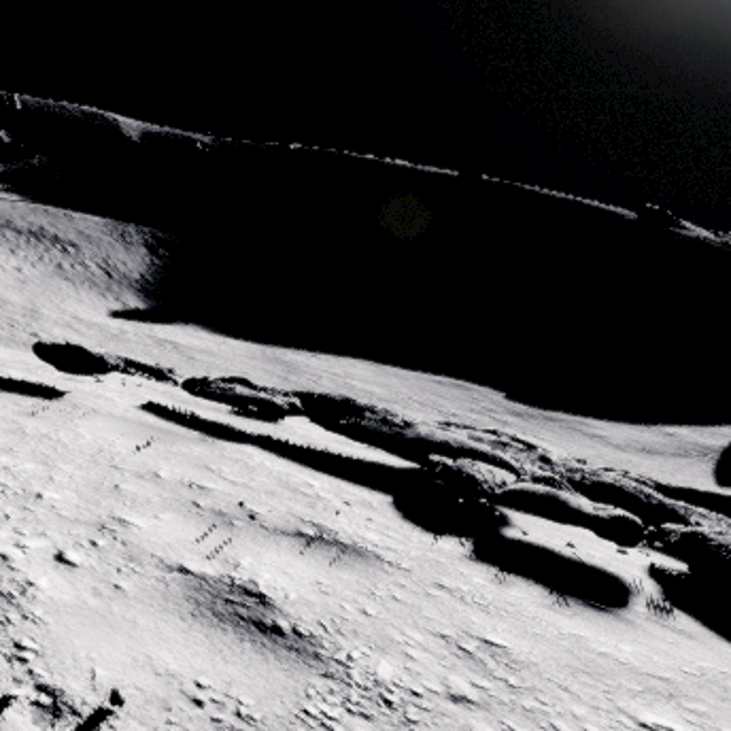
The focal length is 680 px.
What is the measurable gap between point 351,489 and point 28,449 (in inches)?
89.1

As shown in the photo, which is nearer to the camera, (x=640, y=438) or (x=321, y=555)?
(x=321, y=555)

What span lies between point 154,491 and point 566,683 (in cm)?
197

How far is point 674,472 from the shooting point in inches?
1740

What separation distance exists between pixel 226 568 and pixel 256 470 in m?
2.04

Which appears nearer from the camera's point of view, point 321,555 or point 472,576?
point 321,555

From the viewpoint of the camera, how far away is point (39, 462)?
10.6 feet

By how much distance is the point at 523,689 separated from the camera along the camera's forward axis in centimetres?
240

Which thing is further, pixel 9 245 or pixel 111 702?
pixel 9 245

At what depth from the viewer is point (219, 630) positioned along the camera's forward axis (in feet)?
6.92

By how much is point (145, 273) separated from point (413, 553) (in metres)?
77.3

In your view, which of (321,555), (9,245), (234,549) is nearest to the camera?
(234,549)

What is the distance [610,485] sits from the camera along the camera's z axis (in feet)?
23.6

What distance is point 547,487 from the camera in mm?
4572

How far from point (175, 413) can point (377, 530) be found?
2.96m

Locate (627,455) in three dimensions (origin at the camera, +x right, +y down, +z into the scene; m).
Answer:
(16.84, 5.78, 46.74)

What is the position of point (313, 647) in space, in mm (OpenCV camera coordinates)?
(-177, 886, 2201)

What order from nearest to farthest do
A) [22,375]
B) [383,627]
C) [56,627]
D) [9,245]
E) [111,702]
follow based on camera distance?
[111,702]
[56,627]
[383,627]
[22,375]
[9,245]

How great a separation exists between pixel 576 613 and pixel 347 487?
1.93m

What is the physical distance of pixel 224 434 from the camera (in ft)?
18.9

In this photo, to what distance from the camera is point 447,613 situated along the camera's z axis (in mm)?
2839

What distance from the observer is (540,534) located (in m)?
5.33

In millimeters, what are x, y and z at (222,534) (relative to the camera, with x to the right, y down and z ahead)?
(-640, 735, 2972)
